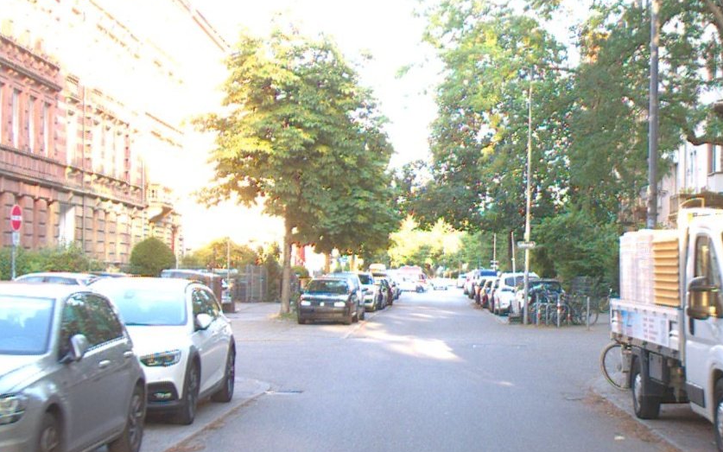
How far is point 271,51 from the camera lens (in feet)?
153

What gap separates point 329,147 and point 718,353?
35.1m

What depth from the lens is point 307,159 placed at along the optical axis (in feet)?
154

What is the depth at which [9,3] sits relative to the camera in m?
49.1

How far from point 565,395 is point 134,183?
52344mm

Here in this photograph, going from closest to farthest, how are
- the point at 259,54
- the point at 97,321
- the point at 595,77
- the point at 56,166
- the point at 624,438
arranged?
1. the point at 97,321
2. the point at 624,438
3. the point at 595,77
4. the point at 259,54
5. the point at 56,166

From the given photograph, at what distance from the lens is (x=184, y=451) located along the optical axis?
12842 mm

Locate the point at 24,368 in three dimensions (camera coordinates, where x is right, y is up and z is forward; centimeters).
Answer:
(-226, -92, 959)

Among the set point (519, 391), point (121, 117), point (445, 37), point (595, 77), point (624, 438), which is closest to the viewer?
point (624, 438)

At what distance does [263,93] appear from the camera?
154ft

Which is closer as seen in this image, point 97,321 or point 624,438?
point 97,321

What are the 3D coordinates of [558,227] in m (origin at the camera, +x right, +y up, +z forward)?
(9.14, -0.07, 64.23)

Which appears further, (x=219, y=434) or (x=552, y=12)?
(x=552, y=12)

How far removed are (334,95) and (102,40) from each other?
1799 cm

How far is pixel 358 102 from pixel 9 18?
12493mm

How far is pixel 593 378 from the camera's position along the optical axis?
22.6 metres

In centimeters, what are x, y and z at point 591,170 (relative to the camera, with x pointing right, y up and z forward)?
(764, 177, 4607)

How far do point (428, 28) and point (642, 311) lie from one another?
24021 mm

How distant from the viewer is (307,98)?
153 feet

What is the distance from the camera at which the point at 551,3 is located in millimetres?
41577

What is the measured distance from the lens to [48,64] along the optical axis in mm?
53501

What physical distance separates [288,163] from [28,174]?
1028 centimetres

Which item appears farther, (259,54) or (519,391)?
(259,54)
